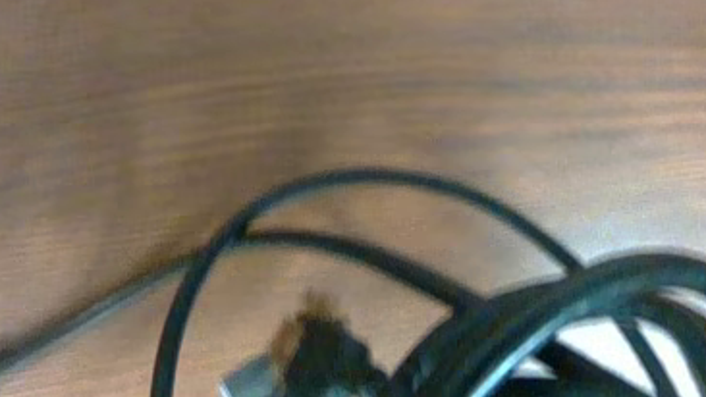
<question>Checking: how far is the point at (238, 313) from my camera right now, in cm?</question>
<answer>It's roughly 23.3cm from the lens.</answer>
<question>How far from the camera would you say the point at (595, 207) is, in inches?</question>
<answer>Around 10.7in.</answer>
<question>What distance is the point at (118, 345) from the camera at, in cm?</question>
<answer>Roughly 22.3cm from the viewpoint.</answer>
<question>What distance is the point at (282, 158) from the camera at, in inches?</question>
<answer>Roughly 9.3in.</answer>
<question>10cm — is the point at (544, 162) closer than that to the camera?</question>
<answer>nope</answer>
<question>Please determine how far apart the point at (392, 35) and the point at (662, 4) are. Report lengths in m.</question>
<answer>0.133m or so.</answer>
